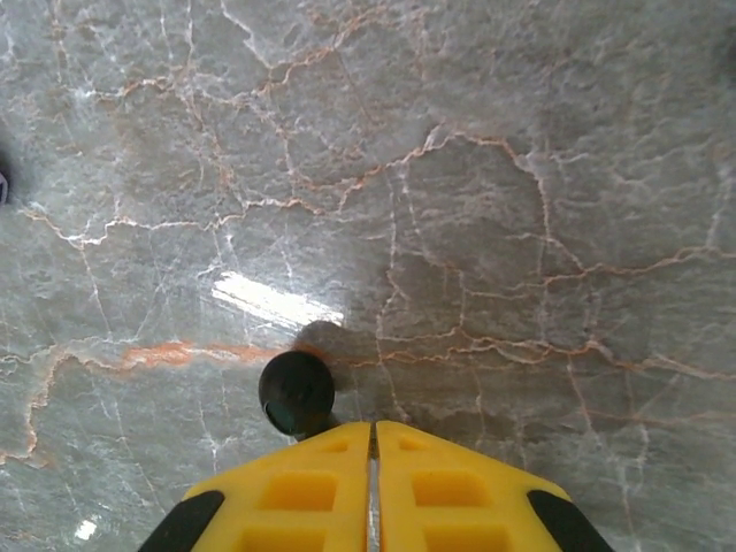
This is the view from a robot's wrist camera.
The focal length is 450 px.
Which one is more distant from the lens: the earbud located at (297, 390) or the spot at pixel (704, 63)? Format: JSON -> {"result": "earbud located at (297, 390)"}
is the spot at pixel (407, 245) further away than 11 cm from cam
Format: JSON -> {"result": false}
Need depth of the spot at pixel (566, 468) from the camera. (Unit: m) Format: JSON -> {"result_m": 0.085}
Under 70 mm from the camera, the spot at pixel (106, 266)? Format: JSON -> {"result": false}
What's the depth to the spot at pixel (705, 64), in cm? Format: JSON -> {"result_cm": 6.0}
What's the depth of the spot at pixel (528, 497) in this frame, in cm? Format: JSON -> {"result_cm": 6.1}
